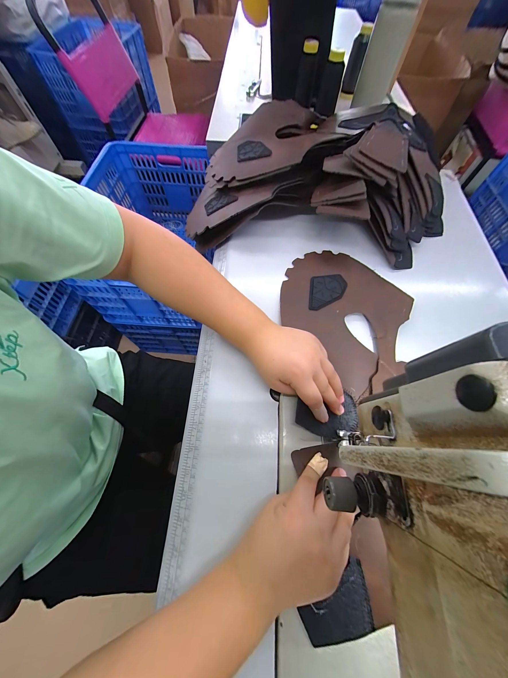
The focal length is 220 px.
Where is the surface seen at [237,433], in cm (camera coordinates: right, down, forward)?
(-2.1, 12.0, 28.7)

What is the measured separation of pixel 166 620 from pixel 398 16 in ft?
3.20

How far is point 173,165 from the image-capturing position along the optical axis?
82.1 cm

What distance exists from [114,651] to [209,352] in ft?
0.91

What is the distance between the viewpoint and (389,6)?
0.42 meters

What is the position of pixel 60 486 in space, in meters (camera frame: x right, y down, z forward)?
(-0.226, 0.173, 0.263)

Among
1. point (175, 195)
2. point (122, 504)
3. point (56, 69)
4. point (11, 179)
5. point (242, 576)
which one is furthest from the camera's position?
point (56, 69)

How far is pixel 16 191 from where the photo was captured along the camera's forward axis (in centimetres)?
17.0

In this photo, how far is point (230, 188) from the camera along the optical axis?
0.41 metres

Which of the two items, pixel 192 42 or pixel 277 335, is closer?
pixel 277 335

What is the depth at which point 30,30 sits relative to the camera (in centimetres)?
98.1

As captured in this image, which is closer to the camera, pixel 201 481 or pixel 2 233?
pixel 2 233

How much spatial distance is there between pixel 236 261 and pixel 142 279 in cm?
18.9

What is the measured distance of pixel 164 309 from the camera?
2.371 feet

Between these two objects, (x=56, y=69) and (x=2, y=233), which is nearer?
(x=2, y=233)

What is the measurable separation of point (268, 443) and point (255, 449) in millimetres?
18

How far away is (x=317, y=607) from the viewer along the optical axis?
0.707 feet

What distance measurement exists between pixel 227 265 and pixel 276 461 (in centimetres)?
33.3

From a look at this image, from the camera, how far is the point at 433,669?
0.340ft

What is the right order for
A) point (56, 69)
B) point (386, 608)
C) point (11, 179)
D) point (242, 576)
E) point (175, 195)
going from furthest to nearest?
point (56, 69), point (175, 195), point (386, 608), point (242, 576), point (11, 179)

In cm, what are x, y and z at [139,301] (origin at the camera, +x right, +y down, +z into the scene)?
(-35.6, -11.5, 69.9)

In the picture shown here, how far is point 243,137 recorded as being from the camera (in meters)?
0.45

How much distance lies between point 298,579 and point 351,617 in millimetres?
93
